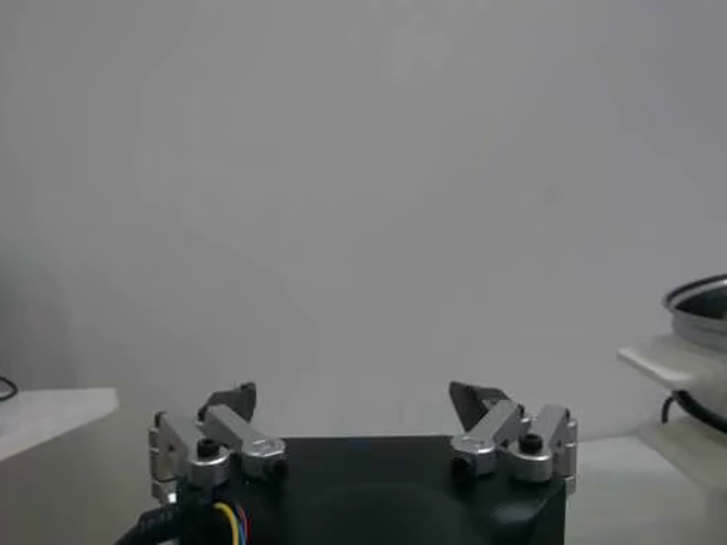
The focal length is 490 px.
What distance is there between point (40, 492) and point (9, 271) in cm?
35.0

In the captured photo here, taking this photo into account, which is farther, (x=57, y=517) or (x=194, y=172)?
(x=57, y=517)

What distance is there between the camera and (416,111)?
645mm

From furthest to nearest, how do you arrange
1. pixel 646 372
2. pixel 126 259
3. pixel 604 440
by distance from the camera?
pixel 126 259, pixel 604 440, pixel 646 372

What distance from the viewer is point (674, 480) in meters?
0.520

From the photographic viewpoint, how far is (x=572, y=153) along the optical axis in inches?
25.29

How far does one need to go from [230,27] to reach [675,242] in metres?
0.642

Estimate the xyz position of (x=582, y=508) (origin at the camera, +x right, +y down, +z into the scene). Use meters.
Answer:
(0.217, 0.235, 0.497)

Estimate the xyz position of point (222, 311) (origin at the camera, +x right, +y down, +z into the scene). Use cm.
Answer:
(-20.0, 5.5, 67.8)

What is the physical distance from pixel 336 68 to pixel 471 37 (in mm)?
175

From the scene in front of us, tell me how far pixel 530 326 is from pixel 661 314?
6.41 inches

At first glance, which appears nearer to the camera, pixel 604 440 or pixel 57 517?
pixel 604 440

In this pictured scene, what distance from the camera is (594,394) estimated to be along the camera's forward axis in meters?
0.665

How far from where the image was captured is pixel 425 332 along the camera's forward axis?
2.190 feet

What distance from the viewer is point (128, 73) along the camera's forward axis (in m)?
0.658

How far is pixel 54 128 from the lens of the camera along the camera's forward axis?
670 millimetres

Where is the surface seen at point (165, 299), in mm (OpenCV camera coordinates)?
(-286, 39, 681)

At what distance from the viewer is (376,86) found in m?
0.645

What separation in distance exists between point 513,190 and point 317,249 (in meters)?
0.266

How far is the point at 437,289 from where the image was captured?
662 millimetres

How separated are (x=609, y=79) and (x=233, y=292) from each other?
558 millimetres

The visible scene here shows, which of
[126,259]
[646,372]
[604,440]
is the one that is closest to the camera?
[646,372]
